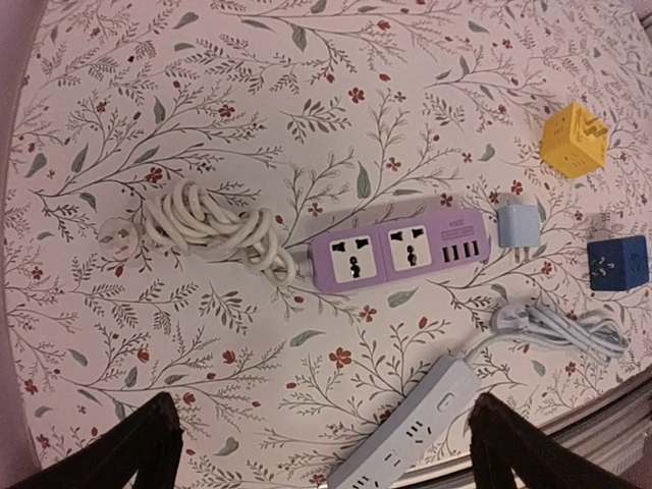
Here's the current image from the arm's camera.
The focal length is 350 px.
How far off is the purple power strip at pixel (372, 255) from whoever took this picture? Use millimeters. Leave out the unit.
278
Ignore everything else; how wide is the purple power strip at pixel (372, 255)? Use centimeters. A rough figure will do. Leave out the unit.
5
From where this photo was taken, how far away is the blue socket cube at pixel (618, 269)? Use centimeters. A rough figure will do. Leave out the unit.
29
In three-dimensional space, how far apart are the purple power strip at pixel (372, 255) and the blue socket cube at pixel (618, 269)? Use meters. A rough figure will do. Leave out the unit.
0.29
